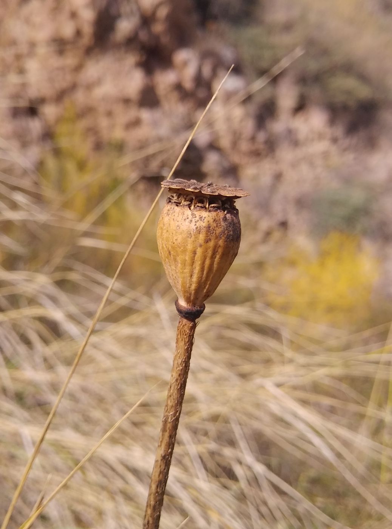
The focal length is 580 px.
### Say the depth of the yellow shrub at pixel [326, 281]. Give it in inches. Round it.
Around 77 in.

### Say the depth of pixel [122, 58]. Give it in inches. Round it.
Around 66 in.

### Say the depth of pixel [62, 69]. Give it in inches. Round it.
Around 65 in.

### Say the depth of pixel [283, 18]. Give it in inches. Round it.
Around 84 in.

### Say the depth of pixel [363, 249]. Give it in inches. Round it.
Around 82 in.

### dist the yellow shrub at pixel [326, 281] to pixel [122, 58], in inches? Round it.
Around 38 in.

